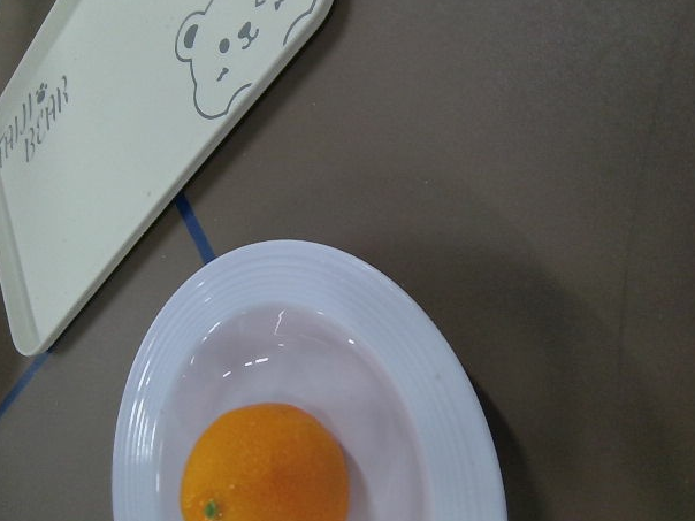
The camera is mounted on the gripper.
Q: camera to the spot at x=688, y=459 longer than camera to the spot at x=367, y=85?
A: No.
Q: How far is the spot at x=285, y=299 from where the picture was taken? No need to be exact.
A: I'd estimate 9 in.
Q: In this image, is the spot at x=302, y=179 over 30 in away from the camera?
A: No.
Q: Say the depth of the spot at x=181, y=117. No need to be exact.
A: I'd estimate 13 in.
